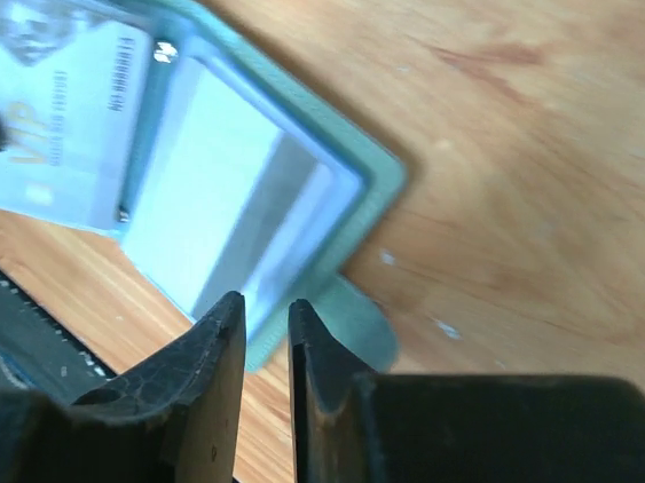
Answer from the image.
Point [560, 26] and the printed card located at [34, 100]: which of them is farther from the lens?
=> The printed card located at [34, 100]
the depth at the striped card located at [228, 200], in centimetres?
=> 14.7 cm
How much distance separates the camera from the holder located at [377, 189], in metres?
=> 0.130 m
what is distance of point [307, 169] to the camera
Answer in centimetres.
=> 13.1 cm
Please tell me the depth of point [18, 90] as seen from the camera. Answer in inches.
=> 5.4 in
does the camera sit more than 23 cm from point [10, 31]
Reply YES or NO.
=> NO
